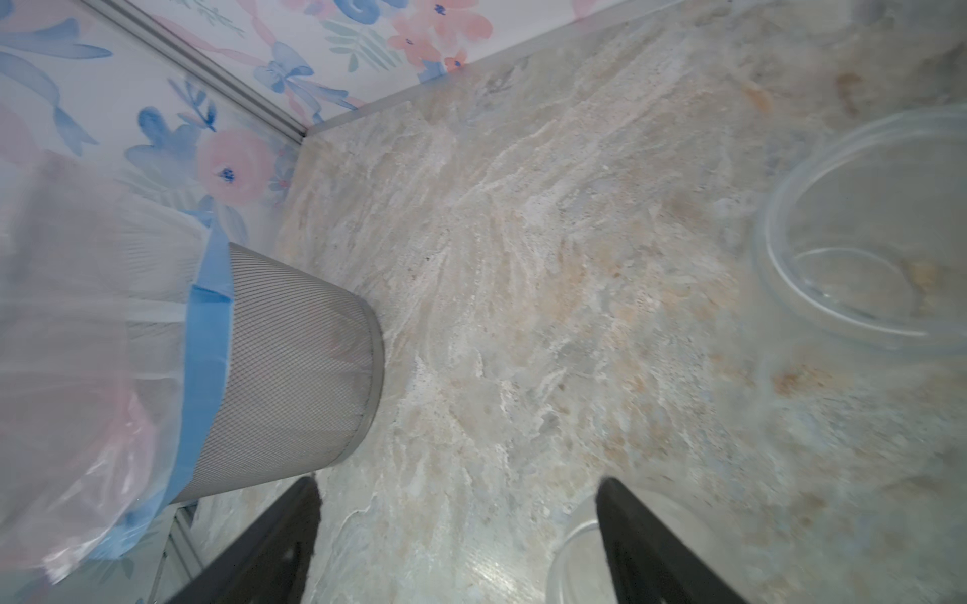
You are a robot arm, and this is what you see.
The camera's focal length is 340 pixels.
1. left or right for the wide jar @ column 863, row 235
right
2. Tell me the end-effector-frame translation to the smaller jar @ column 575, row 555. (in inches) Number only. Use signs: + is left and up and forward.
-3.1, -6.7, 3.1
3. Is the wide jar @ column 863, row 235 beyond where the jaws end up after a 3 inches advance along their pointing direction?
Yes
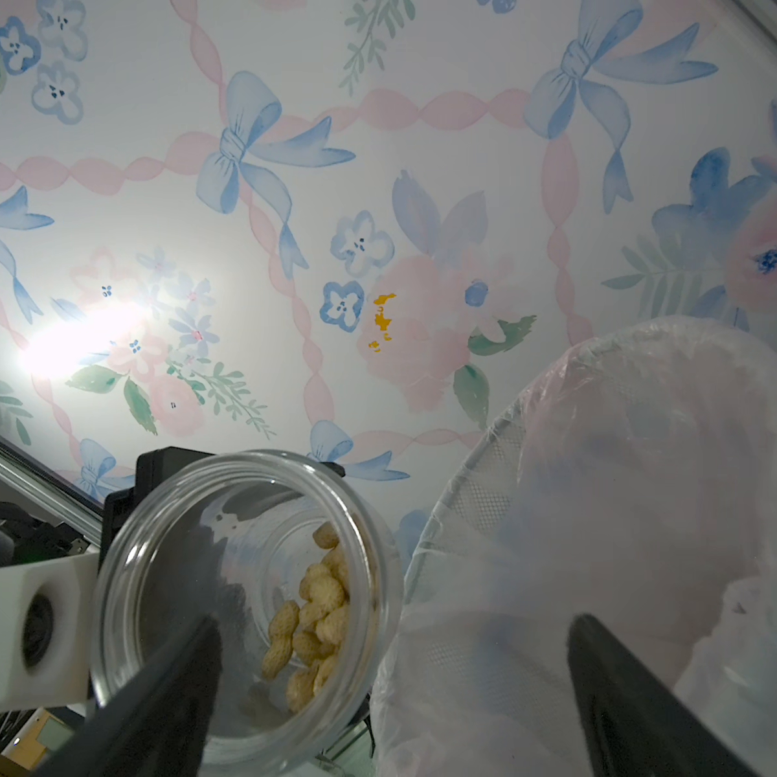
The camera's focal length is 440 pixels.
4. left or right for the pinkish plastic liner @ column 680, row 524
right
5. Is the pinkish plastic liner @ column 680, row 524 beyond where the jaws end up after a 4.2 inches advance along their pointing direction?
Yes
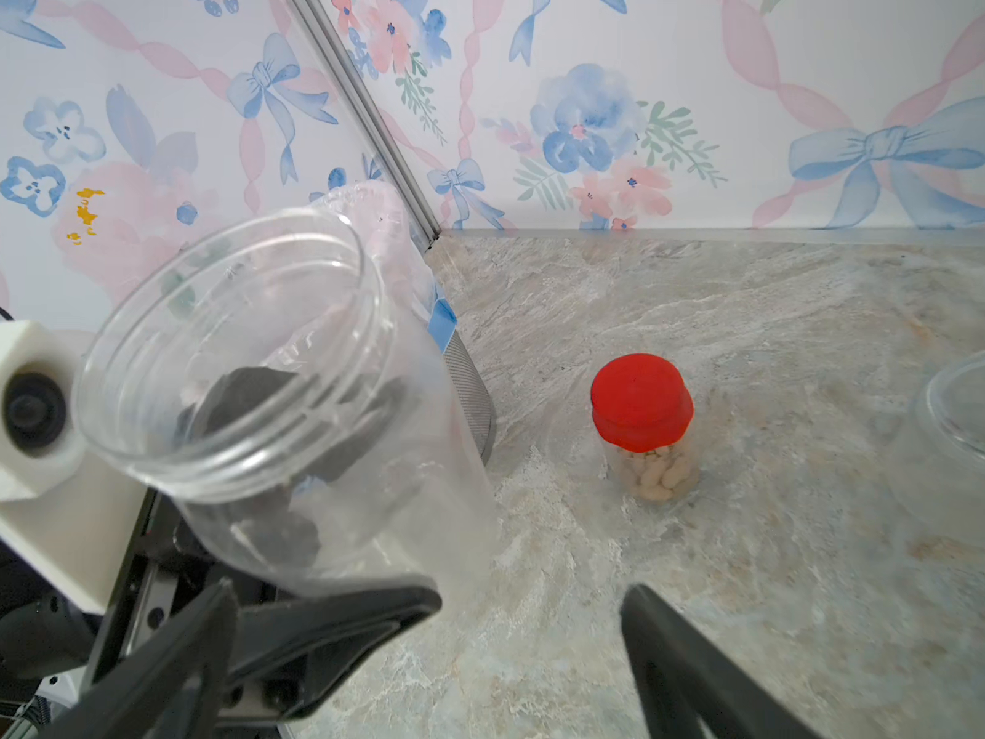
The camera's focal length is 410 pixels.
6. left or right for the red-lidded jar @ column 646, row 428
right
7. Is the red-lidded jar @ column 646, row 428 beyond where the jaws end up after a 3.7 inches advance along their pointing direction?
Yes
